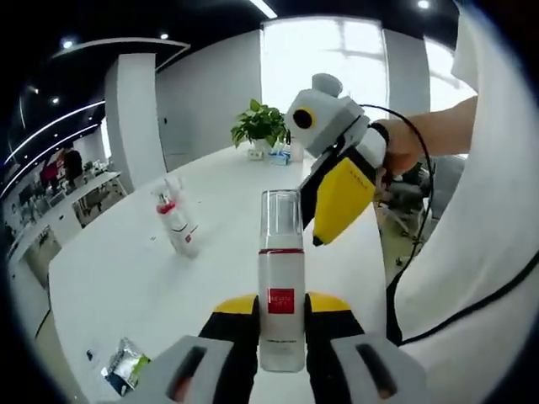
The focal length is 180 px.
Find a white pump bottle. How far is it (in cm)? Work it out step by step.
Pixel: (280, 269)
Edge pixels: (258, 281), (304, 281)
Span in the image = 304 − 258 = 46 px
True span ≈ 2.7 cm
Distance = focal length × true span / span in the image = 180 × 2.7 / 46 = 10.6 cm
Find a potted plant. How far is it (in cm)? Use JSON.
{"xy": [263, 128], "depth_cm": 93.8}
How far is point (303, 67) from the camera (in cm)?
176.1
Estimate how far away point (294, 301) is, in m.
0.092
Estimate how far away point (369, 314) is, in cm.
23.7
